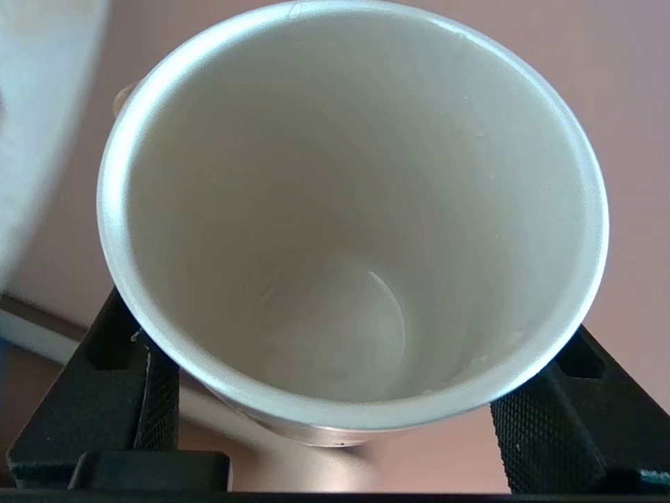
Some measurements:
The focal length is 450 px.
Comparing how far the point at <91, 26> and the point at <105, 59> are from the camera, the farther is the point at <105, 59>.
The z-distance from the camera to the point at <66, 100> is twenty-six centimetres.
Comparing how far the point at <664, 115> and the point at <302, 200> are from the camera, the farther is the point at <664, 115>.
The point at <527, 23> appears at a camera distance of twenty-nine centimetres.
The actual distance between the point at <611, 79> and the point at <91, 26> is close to thirty-three centimetres.
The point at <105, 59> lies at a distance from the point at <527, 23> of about thirty-one centimetres.
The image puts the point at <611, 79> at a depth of thirty centimetres.
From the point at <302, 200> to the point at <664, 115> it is twenty-nine centimetres.
